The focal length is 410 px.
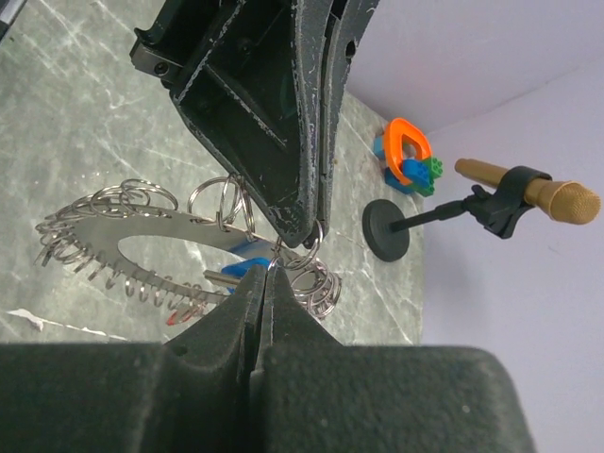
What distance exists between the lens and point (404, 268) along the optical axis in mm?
740

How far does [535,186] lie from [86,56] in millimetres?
563

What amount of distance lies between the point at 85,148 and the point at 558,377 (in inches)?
25.70

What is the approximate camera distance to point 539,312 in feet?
1.993

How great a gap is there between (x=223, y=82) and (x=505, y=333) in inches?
24.33

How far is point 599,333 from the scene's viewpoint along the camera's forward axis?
1.780 ft

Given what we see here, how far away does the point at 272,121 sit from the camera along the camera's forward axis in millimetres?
160

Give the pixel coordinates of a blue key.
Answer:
(238, 268)

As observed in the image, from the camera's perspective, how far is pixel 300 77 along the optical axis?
0.147m

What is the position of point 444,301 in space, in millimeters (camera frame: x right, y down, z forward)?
(248, 131, 725)

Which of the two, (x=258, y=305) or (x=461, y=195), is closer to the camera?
(x=258, y=305)

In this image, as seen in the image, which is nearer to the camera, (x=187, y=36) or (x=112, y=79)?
(x=187, y=36)

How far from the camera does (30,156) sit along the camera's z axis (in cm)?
39.1

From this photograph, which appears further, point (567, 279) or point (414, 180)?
point (414, 180)

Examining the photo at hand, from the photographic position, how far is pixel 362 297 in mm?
650

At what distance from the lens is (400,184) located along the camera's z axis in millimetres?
774

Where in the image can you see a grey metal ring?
(158,226)

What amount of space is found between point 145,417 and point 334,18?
0.162 meters

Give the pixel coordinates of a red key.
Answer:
[175,319]

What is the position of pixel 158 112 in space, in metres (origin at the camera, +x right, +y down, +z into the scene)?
(-0.179, -0.141, 0.497)
